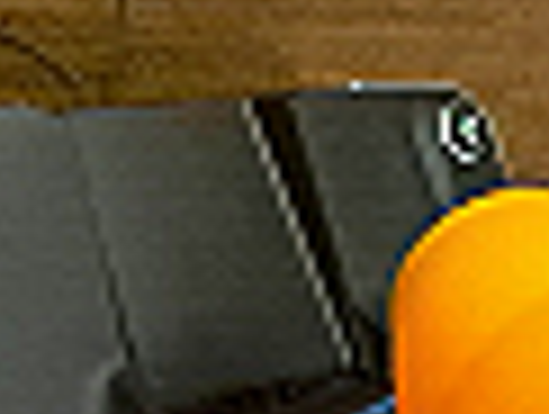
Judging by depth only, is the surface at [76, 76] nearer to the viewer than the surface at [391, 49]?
Yes.
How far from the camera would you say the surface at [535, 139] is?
Approximately 102.1cm.
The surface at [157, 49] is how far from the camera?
It's 80.3cm away.
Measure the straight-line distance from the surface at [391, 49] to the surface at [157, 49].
About 29.6cm.
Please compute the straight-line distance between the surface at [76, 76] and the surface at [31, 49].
I get 5.7cm.
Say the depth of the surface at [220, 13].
The camera is 85.9cm from the surface at [220, 13].
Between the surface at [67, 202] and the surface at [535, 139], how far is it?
Close to 67.1cm.
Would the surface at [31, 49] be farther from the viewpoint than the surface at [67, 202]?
Yes.
